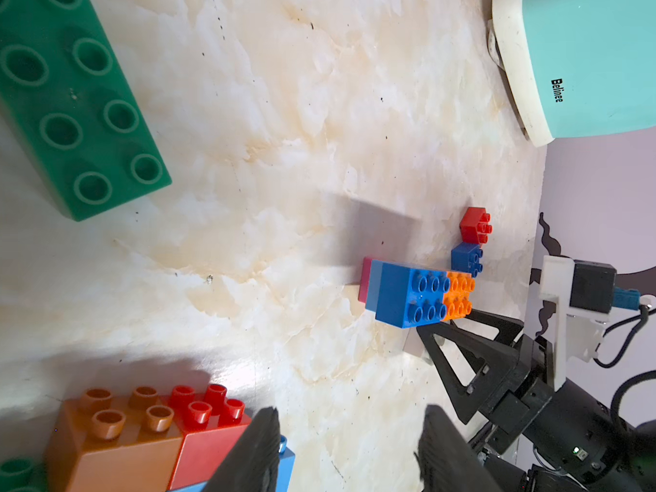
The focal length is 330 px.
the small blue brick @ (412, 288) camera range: 18 cm
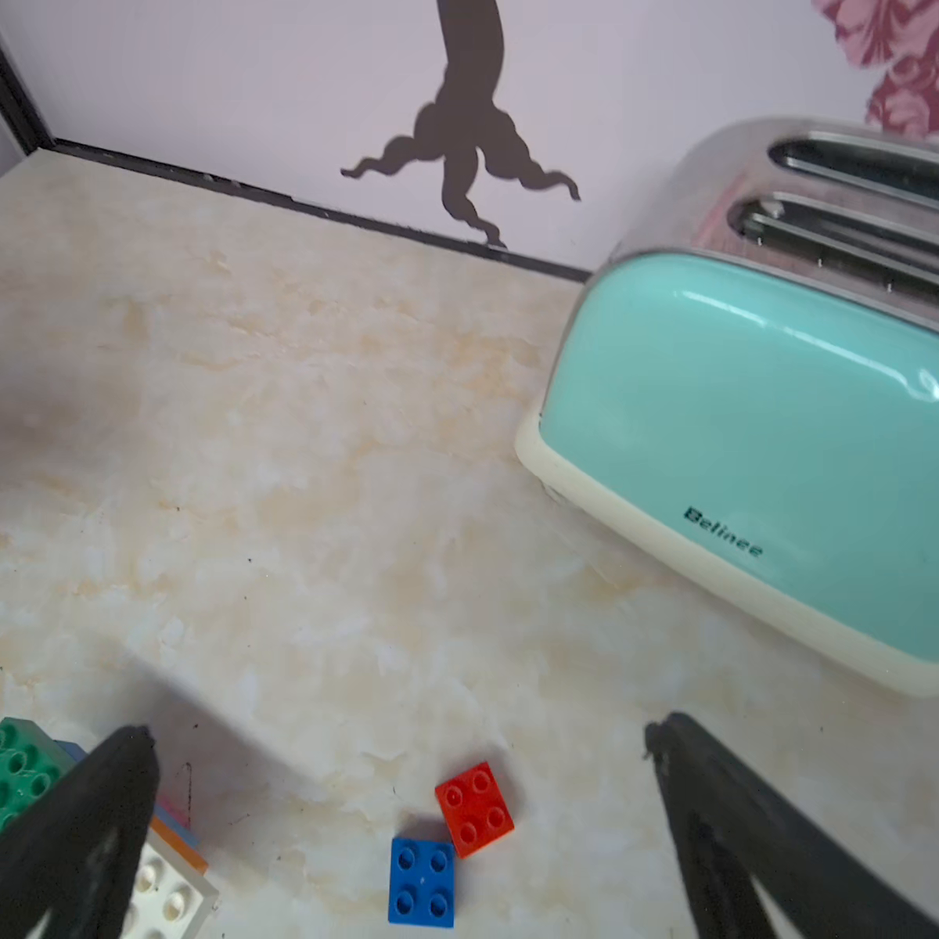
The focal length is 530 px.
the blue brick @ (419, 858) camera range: 27 cm
